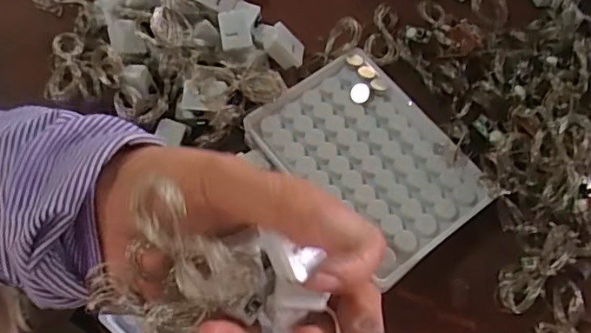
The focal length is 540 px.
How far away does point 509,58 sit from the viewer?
0.358 m

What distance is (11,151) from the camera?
0.234 metres

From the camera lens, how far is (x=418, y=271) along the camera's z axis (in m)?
0.319

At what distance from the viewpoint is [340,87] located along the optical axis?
0.348 meters

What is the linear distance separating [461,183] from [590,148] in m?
0.072

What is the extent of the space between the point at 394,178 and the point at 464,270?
69 mm

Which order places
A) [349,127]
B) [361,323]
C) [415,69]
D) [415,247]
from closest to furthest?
[361,323]
[415,247]
[349,127]
[415,69]

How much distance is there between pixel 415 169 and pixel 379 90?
56 mm

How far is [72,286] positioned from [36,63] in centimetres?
20.4

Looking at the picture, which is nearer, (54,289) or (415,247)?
(54,289)

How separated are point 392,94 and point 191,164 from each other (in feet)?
0.573

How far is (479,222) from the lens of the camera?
335mm

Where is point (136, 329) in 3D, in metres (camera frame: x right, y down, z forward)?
(-0.088, 0.091, 0.300)

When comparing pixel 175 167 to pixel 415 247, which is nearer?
pixel 175 167

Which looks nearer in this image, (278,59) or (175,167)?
(175,167)

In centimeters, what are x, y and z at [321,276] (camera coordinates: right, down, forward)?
(1.0, 4.2, 20.7)

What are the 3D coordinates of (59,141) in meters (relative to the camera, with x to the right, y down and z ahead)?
(-0.102, -0.011, 0.233)

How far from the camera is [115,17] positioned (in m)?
0.362

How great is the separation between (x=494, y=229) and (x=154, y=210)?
21.7 centimetres

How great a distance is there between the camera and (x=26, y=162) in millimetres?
232

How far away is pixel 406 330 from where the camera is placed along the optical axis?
1.017 feet

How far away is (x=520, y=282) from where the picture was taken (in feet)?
0.998

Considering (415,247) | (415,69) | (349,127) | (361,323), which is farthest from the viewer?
(415,69)
